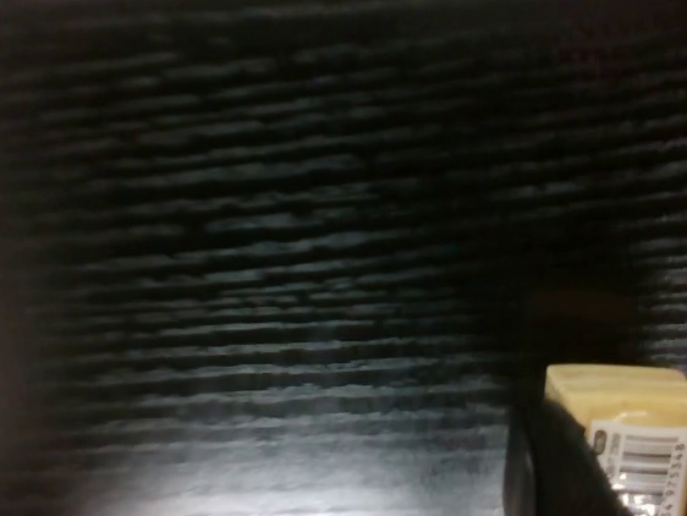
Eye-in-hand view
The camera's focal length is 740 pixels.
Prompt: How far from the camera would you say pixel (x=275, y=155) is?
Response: About 0.142 meters

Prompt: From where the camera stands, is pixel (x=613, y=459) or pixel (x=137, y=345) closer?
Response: Pixel (x=613, y=459)

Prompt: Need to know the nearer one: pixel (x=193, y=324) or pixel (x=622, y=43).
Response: Pixel (x=622, y=43)

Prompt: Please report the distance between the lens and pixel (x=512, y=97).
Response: About 0.134 meters

